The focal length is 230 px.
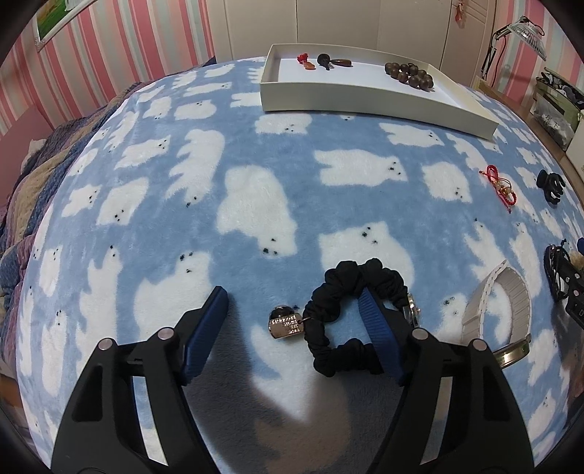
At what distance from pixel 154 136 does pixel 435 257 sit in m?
0.30

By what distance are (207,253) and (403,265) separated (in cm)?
12.1

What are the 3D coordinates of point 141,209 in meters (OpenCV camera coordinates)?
(-0.121, -0.019, 0.152)

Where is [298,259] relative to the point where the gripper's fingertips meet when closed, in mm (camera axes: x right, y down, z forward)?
(4, -19, 0)

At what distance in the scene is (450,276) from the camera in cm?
12.0

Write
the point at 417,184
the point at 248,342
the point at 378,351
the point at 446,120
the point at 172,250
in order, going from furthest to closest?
the point at 446,120 > the point at 417,184 > the point at 172,250 > the point at 248,342 > the point at 378,351

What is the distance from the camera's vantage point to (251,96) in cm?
24.1

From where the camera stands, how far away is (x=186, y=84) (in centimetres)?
28.7

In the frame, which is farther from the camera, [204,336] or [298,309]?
[298,309]

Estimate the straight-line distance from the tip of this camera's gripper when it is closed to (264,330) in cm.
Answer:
3.0

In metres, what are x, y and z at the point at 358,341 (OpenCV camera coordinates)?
(0.033, 0.053, 0.098)

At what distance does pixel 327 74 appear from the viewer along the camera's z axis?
0.28m

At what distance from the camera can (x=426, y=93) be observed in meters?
0.27

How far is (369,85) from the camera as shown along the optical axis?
26.6 centimetres

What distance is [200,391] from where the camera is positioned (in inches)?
3.54

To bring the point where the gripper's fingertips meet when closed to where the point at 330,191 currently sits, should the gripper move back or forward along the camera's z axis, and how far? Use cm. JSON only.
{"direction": "forward", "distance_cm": 2.7}

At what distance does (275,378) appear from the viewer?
9.6 centimetres

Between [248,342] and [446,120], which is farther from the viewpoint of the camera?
[446,120]

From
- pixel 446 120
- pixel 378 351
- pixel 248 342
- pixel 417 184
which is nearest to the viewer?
pixel 378 351

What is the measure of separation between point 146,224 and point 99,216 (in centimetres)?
6.7

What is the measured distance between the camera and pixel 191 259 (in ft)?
0.43

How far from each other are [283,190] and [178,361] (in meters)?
0.13

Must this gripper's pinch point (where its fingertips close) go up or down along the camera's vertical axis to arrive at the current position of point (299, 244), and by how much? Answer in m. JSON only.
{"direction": "up", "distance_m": 0.028}

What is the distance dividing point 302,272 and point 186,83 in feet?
1.22

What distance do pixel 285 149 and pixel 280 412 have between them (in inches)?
7.35

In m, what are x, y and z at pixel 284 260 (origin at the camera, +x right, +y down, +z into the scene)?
(-0.004, 0.016, 0.130)
